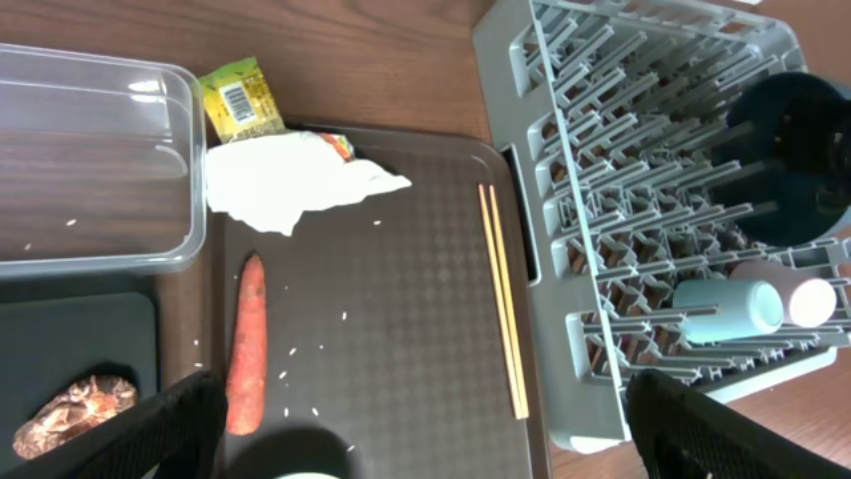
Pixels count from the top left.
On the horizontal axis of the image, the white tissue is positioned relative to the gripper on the left.
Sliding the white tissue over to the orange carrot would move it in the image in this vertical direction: down.
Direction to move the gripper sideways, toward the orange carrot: left.
